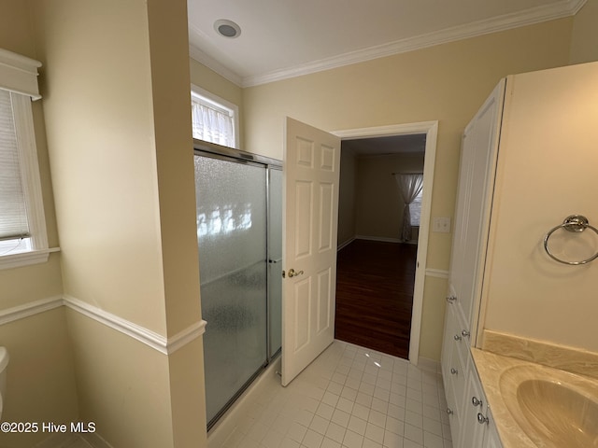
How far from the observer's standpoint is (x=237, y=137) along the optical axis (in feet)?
8.24

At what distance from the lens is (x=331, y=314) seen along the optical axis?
7.63 ft

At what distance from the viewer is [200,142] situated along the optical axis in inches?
47.8

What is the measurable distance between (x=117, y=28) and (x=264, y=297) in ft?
5.66

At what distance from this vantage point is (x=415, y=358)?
81.5 inches

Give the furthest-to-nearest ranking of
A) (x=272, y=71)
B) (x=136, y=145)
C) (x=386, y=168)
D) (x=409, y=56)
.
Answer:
1. (x=386, y=168)
2. (x=272, y=71)
3. (x=409, y=56)
4. (x=136, y=145)

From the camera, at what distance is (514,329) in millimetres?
1019

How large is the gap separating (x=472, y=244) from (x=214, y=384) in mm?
1646

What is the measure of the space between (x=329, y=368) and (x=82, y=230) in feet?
6.36

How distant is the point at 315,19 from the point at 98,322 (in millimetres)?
2106

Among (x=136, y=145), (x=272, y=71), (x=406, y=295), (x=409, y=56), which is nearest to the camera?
(x=136, y=145)

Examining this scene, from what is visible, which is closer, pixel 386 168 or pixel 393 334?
pixel 393 334

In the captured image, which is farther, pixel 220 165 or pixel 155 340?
pixel 220 165

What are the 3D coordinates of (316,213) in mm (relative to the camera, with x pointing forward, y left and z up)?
(1935, -135, 84)

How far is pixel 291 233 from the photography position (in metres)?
1.70

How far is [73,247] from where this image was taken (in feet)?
4.12

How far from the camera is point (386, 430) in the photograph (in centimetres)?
151

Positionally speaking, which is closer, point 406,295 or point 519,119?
point 519,119

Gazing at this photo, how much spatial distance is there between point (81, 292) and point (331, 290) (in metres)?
1.76

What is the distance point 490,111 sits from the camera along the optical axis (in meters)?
1.07

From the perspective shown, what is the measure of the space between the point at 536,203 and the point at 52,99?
2128 millimetres

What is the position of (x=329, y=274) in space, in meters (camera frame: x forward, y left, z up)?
(2.23, -0.27, -0.46)

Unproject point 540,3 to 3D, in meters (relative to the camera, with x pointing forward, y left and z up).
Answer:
(1.42, -1.39, 1.27)
